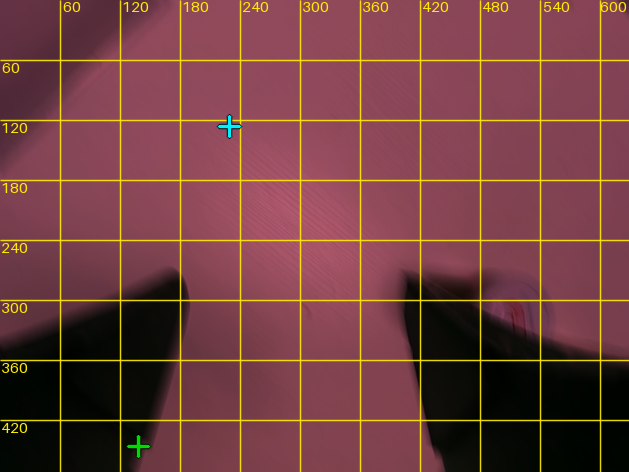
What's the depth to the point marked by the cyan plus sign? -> Its depth is about 32.8 centimetres.
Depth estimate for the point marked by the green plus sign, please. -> 10.9 centimetres.
